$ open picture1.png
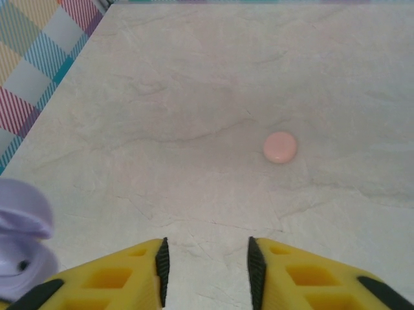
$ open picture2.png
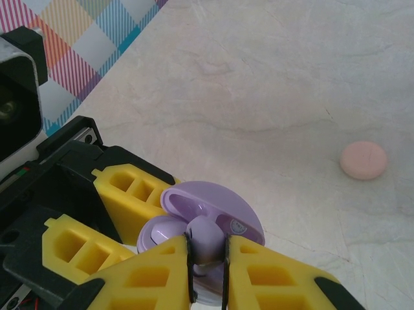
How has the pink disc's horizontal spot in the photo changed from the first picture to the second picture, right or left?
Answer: right
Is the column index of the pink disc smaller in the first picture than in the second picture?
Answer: yes
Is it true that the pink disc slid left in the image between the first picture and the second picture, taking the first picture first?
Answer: no
